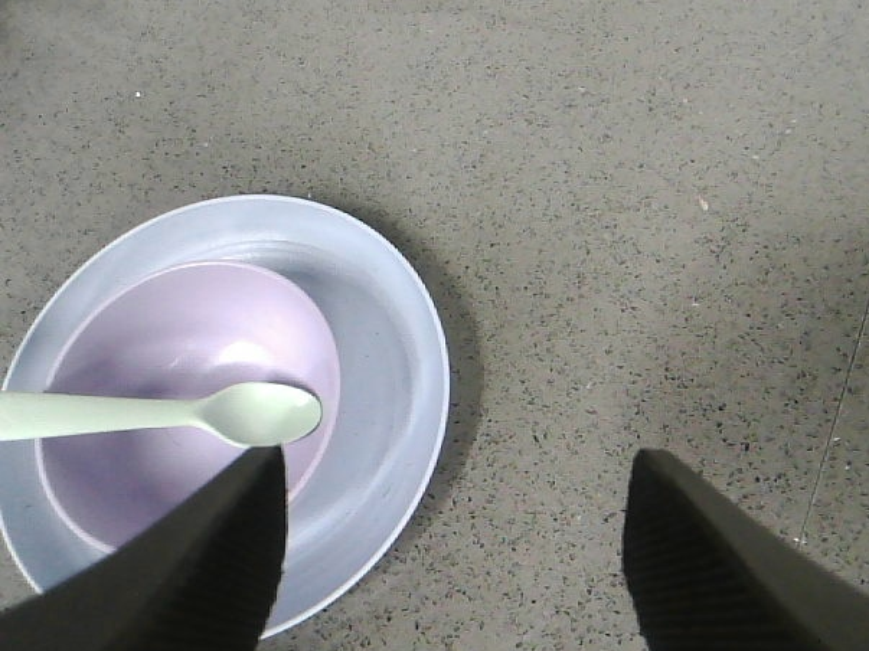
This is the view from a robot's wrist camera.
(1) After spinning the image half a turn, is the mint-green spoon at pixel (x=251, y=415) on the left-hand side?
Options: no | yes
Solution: no
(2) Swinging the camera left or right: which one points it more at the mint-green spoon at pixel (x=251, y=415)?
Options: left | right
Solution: left
